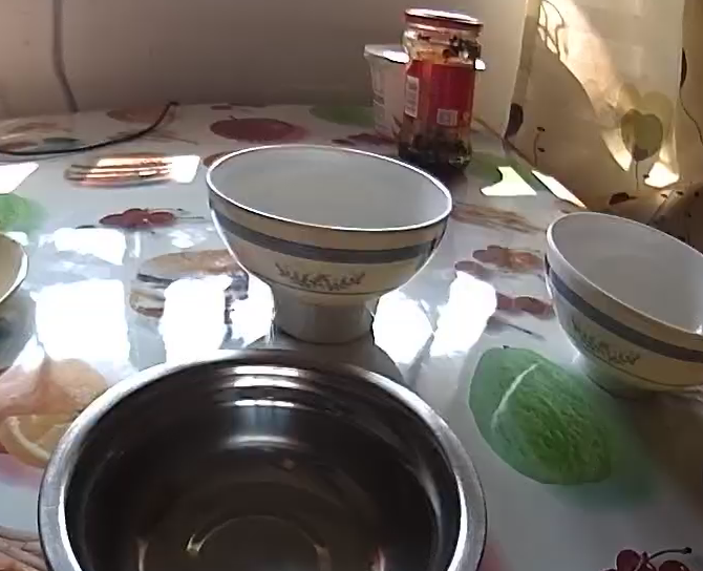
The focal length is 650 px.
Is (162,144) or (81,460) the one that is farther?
(162,144)

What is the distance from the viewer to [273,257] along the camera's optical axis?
0.853ft

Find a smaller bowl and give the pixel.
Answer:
[647, 308]

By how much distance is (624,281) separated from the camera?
0.328 meters

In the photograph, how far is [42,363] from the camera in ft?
0.884

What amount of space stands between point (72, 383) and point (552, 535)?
0.683 ft

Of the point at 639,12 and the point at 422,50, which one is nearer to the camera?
the point at 422,50

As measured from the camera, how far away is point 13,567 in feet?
0.572

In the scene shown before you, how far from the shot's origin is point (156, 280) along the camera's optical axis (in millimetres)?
343

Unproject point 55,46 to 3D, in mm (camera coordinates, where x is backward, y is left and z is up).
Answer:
(-671, 323, 297)

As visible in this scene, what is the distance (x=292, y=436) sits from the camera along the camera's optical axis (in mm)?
223

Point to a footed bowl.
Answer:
(325, 228)

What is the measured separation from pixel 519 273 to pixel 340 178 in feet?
0.439

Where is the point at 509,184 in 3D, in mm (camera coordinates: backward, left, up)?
(-551, -140, 90)

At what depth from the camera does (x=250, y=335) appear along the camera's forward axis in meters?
0.305

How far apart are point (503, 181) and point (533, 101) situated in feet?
0.622

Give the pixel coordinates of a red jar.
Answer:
[441,90]

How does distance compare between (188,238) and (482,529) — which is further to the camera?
(188,238)

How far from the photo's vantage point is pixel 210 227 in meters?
0.409

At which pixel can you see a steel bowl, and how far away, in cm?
(257,527), 20.4 cm

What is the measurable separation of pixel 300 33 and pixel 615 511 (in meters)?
0.634
